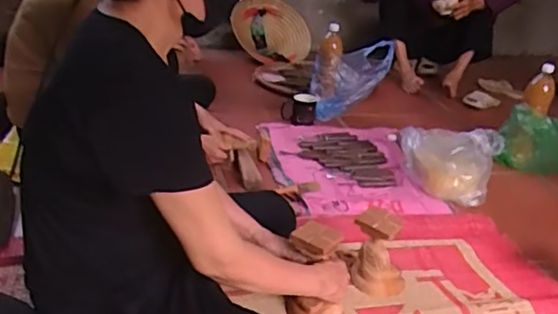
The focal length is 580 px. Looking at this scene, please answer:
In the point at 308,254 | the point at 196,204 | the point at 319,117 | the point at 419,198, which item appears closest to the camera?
the point at 196,204

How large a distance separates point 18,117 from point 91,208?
790mm

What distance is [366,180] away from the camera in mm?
1666

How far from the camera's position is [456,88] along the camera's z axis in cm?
272.1

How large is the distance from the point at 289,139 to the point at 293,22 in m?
1.056

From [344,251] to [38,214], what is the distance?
719mm

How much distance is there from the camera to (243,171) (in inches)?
64.23

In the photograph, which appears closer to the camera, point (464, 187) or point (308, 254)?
point (308, 254)

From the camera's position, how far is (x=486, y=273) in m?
1.313

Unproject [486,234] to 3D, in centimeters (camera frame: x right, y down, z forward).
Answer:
(53.4, 20.0, 147.6)

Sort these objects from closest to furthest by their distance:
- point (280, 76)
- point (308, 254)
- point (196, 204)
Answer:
point (196, 204) → point (308, 254) → point (280, 76)

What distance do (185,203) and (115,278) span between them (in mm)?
181

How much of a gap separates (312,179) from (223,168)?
25.4 centimetres

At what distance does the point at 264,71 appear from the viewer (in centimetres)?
246.3

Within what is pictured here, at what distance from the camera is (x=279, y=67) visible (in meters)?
2.602

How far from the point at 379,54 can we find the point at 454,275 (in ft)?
3.355

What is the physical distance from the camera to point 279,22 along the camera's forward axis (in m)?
2.788

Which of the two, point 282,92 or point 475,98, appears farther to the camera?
point 475,98

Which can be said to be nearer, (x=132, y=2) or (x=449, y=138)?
(x=132, y=2)

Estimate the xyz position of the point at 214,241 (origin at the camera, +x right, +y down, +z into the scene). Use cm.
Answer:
(-9.3, 12.2, 82.8)

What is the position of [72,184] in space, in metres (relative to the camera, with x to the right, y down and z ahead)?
(-0.287, 0.039, 0.804)

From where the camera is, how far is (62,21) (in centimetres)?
121.7

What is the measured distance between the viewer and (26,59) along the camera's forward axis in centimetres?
137.8
